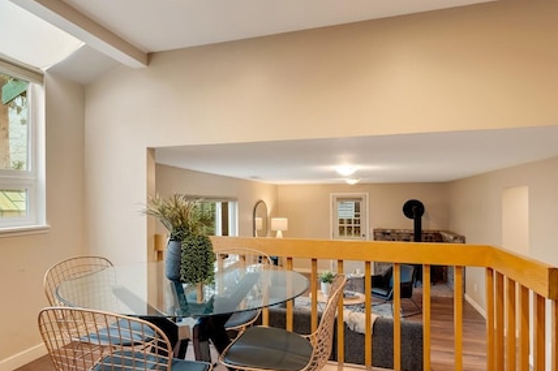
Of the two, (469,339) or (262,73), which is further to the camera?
(469,339)

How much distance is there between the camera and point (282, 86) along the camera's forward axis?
275 cm

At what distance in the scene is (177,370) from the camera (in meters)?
1.56

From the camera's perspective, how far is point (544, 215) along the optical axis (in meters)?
4.06

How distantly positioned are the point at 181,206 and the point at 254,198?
540 centimetres

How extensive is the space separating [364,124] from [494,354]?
1708 mm

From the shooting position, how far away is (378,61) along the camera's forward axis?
2.58 m

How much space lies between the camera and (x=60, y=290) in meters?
1.86

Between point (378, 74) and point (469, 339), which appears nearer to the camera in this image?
point (378, 74)

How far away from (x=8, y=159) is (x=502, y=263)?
354cm

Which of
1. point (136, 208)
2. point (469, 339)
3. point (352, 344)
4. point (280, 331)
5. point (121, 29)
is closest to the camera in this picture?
point (280, 331)

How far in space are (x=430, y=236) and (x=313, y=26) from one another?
22.2ft

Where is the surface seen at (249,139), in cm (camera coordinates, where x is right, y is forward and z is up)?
(-24, 278, 34)

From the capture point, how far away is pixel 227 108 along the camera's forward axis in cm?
283

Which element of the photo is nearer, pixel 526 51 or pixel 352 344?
pixel 526 51

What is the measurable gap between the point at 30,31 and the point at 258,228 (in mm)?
5726

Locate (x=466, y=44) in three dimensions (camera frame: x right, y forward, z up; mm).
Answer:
(1119, 2474, 851)

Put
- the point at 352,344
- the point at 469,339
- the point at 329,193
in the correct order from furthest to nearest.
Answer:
1. the point at 329,193
2. the point at 469,339
3. the point at 352,344

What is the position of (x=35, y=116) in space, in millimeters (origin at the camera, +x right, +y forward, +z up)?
(-2034, 2894, 576)

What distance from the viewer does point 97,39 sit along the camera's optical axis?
2.42 meters

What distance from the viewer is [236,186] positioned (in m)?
6.53

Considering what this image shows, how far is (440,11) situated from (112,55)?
224cm

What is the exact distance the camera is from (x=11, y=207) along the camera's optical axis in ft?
8.86
